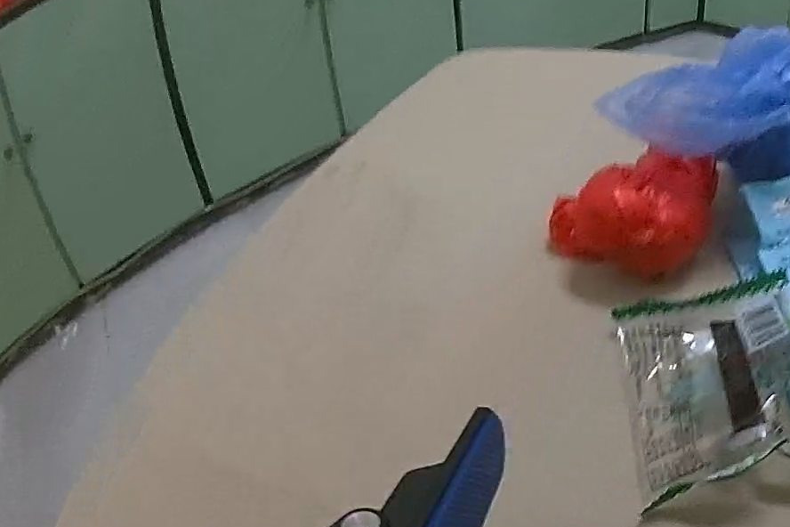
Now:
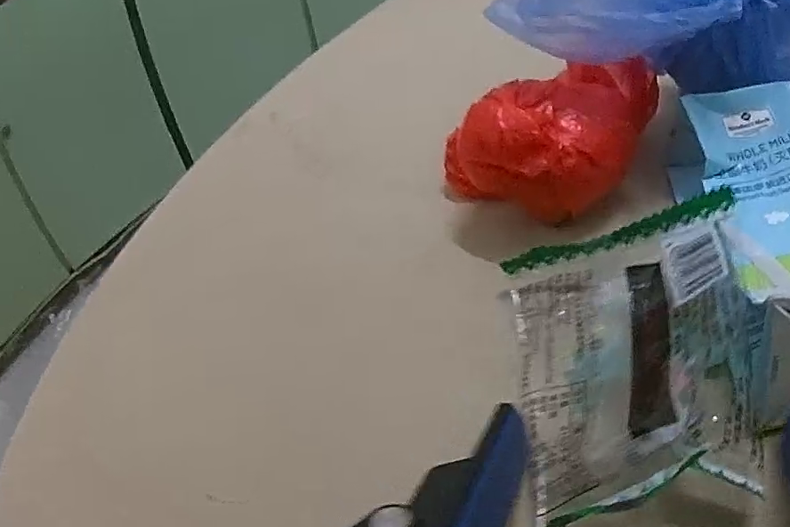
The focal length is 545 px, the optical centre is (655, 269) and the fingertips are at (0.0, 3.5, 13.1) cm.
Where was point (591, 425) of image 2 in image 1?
[696, 426]
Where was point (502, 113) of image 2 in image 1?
[618, 194]
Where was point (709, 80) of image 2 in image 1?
[762, 171]
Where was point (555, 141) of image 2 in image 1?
[658, 218]
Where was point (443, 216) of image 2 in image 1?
[551, 268]
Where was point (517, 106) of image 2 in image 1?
[628, 188]
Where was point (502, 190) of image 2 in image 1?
[609, 252]
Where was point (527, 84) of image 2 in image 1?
[627, 168]
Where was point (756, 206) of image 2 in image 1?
out of view
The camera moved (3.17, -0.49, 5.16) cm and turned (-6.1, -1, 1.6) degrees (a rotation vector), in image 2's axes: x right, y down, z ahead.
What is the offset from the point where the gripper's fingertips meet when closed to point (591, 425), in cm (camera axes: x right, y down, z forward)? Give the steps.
Match in image 1: (696, 426)
Lens distortion: small
Corrected for the turn = (696, 426) rotated by (6.1, 1, -1.6) degrees = (708, 364)
Disparity in x = 708 - 591 = 117 px
Pixels from centre = 708 - 655 = 53 px
Depth = (focal length · move right - pixels from centre · move ahead) / disparity = (545 · 3.17 - 53 · 5.16) / 117 = (1727.65 - 273.48) / 117 = 1454.17 / 117 = 12.4 cm
Right of the camera = (x - centre x) · depth / focal length = (591 - 655) · 12.4 / 545 = -1.5 cm
Down from the camera = (y - centre y) · depth / focal length = (425 - 269) · 12.4 / 545 = 3.5 cm
Offset = (right, down, depth) - fingertips = (-1.5, 3.5, 12.4) - (0.0, 3.5, 13.1) = (-1.5, 0.0, -0.7) cm
Between the fingers? yes
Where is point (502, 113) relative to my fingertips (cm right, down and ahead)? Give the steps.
Match in image 1: (618, 194)
Lens distortion: small
Corrected for the turn = (618, 194) rotated by (6.1, 1, -1.6) degrees = (624, 135)
Disparity in x = 624 - 502 = 122 px
Pixels from centre = 624 - 655 = -31 px
Depth = (focal length · move right - pixels from centre · move ahead) / disparity = (545 · 3.17 - (-31) · 5.16) / 122 = (1727.65 - (-159.96)) / 122 = 1887.61 / 122 = 15.5 cm
Right of the camera ≈ -4.6 cm
Down from the camera ≈ -4.7 cm
Offset = (right, down, depth) - fingertips = (-4.6, -4.7, 15.5) - (0.0, 3.5, 13.1) = (-4.6, -8.2, 2.4) cm
Between the fingers? no
